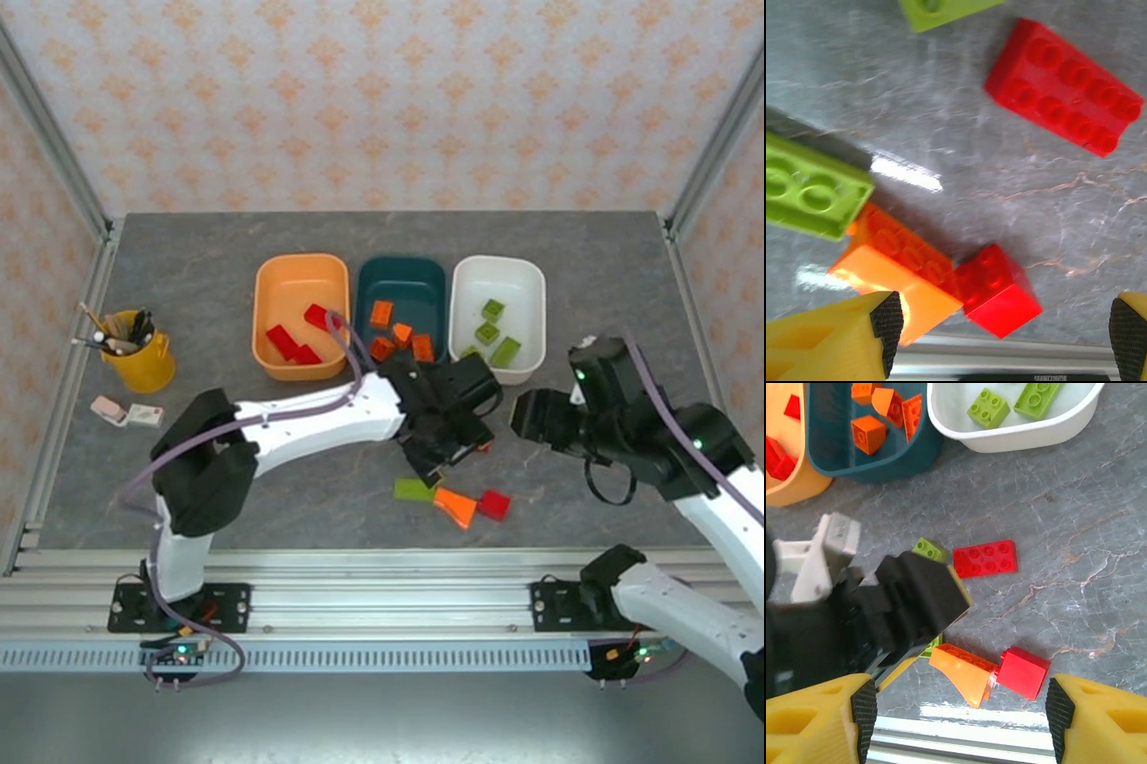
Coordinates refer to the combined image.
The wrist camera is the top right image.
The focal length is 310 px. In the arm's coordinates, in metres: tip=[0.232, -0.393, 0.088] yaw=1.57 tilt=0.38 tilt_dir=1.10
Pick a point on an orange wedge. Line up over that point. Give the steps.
Orange wedge: pixel (895, 267)
Going straight down, the gripper lands at: (953, 179)
Gap right in the picture ≈ -0.033 m
Gap up in the picture ≈ -0.016 m
Picture right, in the arm's axes = (cos(yaw), sin(yaw)) = (cos(1.57), sin(1.57)) = (0.001, 1.000)
Picture up, in the arm's axes = (-sin(yaw), cos(yaw)) = (-1.000, 0.001)
Move = gap right × picture right + gap up × picture up = -0.033 × (0.001, 1.000) + (-0.016) × (-1.000, 0.001) = (0.016, -0.033) m
Target = tip + move = (0.232, -0.393) + (0.016, -0.033) = (0.248, -0.426) m
Length of the move = √(0.016² + (-0.033)²) = 0.037 m
Lined up already (within 0.02 m)? 0.037 ≥ 0.02, so no
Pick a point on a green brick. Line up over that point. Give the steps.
Green brick: pixel (802, 191)
Going straight down, the gripper lands at: (953, 179)
Gap right in the picture ≈ -0.059 m
Gap up in the picture ≈ 0.016 m (measured parallel to the ground, though from here the point appears below the landing spot)
Picture right, in the arm's axes = (cos(yaw), sin(yaw)) = (cos(1.57), sin(1.57)) = (0.001, 1.000)
Picture up, in the arm's axes = (-sin(yaw), cos(yaw)) = (-1.000, 0.001)
Move = gap right × picture right + gap up × picture up = -0.059 × (0.001, 1.000) + 0.016 × (-1.000, 0.001) = (-0.016, -0.059) m
Target = tip + move = (0.232, -0.393) + (-0.016, -0.059) = (0.216, -0.452) m
Length of the move = √((-0.016)² + (-0.059)²) = 0.061 m
Lined up already (within 0.02 m)? 0.061 ≥ 0.02, so no
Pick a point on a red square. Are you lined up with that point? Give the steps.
Red square: pixel (994, 290)
Going straight down, the gripper lands at: (953, 179)
Gap right in the picture ≈ 0.009 m
Gap up in the picture ≈ -0.053 m
Picture right, in the arm's axes = (cos(yaw), sin(yaw)) = (cos(1.57), sin(1.57)) = (0.001, 1.000)
Picture up, in the arm's axes = (-sin(yaw), cos(yaw)) = (-1.000, 0.001)
Move = gap right × picture right + gap up × picture up = 0.009 × (0.001, 1.000) + (-0.053) × (-1.000, 0.001) = (0.053, 0.009) m
Target = tip + move = (0.232, -0.393) + (0.053, 0.009) = (0.285, -0.384) m
Length of the move = √(0.053² + 0.009²) = 0.054 m
Lined up (within 0.02 m)? 0.054 ≥ 0.02, so no
